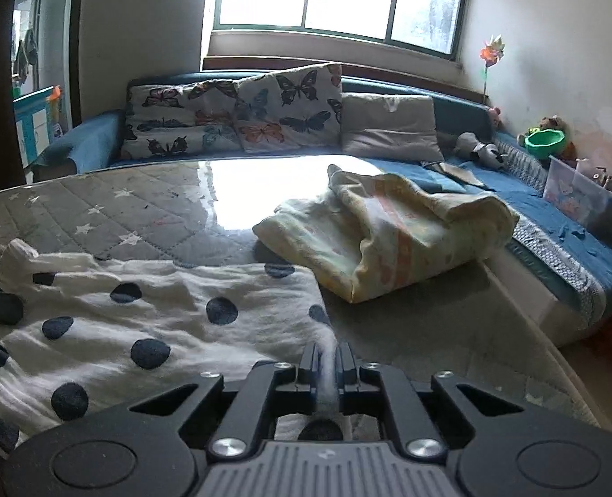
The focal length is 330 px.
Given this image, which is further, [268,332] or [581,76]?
[581,76]

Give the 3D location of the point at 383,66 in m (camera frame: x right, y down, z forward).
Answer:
(0.572, -1.409, 2.239)

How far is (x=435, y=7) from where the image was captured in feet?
6.84

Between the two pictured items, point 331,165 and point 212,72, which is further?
point 212,72

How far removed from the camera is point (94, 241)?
28.9 cm

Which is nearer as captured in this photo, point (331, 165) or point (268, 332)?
point (268, 332)

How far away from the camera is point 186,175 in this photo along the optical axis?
0.43m

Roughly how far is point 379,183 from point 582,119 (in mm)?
1843

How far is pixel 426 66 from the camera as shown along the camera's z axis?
227.9cm

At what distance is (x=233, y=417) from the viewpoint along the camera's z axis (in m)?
0.07

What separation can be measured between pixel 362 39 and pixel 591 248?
216.7 cm

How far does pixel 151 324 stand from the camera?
0.548 feet

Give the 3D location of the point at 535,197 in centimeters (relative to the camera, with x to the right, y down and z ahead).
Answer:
(115.8, -28.0, 138.9)

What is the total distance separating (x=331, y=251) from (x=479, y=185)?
4.597 ft

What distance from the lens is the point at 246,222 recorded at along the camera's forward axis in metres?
0.33

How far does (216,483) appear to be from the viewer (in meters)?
0.04

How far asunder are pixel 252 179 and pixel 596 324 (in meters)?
1.44

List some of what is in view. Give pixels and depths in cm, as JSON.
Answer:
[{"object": "grey quilted table cover", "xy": [116, 210], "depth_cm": 34.3}, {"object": "blue sofa", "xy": [527, 193], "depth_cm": 142.1}, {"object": "crumpled yellow garment", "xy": [384, 233], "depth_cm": 24.4}]
